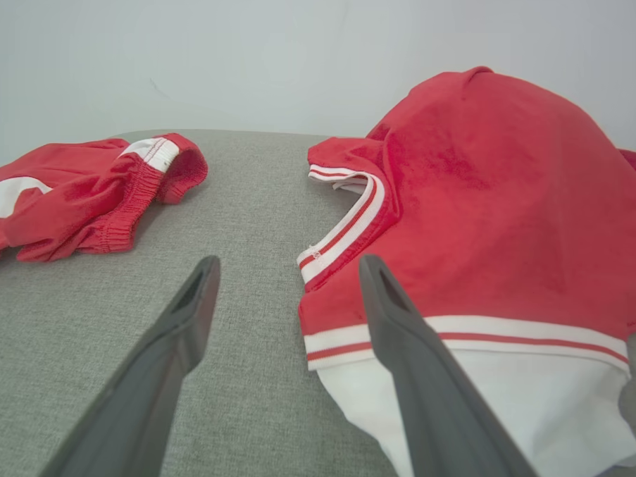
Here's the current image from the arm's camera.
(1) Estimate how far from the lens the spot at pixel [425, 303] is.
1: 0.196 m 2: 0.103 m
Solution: 1
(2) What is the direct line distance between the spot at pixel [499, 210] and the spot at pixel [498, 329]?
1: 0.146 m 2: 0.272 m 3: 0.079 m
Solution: 3
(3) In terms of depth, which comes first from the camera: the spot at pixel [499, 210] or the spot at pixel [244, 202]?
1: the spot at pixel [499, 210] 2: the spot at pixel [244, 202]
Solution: 1
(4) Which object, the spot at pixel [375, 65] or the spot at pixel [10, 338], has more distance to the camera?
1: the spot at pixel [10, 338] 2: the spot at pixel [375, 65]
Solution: 2
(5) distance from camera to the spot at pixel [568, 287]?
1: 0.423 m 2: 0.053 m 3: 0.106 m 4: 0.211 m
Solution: 4
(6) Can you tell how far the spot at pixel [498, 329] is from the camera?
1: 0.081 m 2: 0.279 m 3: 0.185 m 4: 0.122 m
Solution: 3
